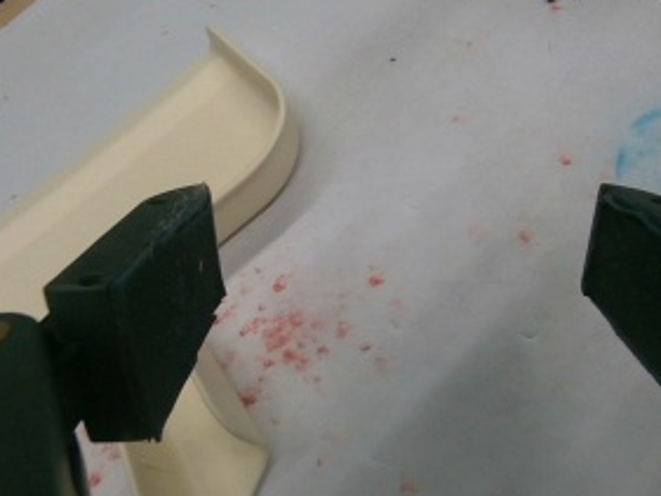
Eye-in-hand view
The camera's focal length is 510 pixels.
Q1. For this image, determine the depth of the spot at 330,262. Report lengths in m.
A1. It's 0.165 metres away.

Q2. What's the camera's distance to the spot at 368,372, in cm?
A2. It's 14.2 centimetres away.

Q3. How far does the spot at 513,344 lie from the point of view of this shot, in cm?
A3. Estimated at 13.1 centimetres.

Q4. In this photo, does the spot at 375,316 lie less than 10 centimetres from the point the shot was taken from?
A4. no

